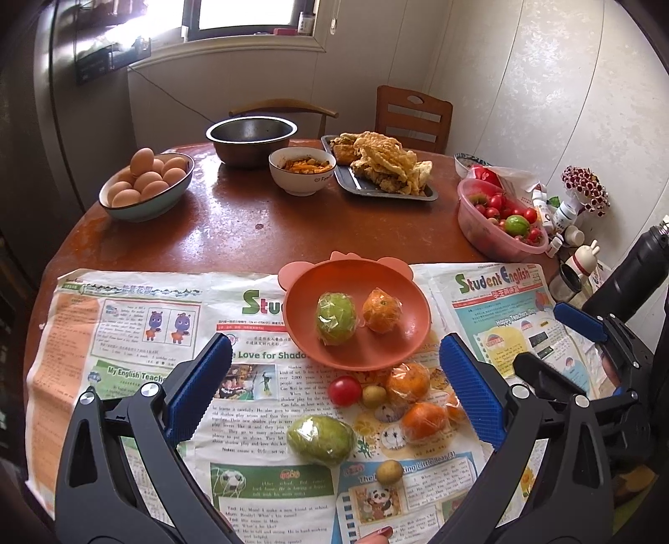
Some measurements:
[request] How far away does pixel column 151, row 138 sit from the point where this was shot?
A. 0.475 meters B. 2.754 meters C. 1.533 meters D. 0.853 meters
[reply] D
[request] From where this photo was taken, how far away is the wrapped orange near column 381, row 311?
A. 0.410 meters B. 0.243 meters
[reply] B
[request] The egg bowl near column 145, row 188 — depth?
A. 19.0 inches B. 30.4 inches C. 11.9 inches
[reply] C
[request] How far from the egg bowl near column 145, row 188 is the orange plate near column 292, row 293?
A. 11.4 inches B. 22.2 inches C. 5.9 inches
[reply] A
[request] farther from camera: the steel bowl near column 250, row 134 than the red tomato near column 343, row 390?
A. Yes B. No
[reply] A
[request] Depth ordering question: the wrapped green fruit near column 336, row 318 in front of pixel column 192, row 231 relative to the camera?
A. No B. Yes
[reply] B
